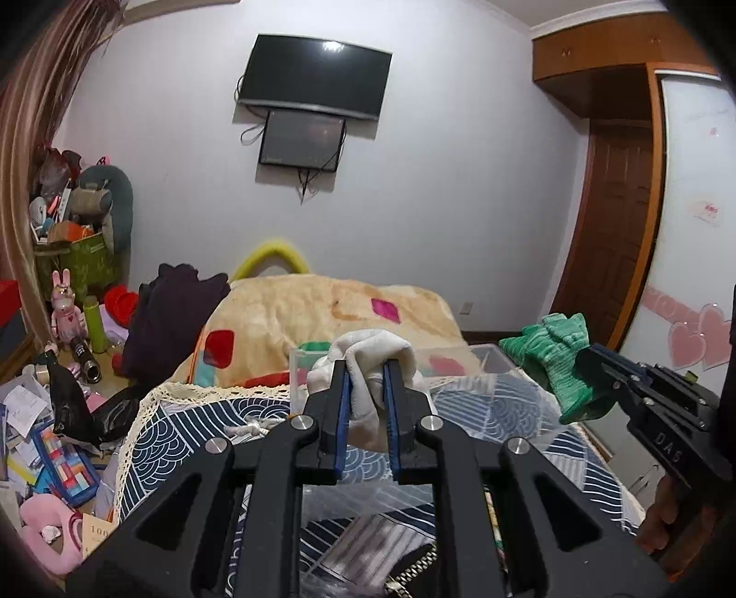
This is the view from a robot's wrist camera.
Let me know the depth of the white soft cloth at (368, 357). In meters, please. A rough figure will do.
It's roughly 0.12 meters from the lens.
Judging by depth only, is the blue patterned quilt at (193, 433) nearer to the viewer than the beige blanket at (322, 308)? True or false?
true
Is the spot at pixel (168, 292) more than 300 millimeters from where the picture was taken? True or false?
true
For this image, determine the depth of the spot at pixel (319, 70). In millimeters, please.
Somewhere near 1018 millimeters.
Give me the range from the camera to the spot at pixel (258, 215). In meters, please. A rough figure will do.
It's roughly 1.32 meters from the lens.
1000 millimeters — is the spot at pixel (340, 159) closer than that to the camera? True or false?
false
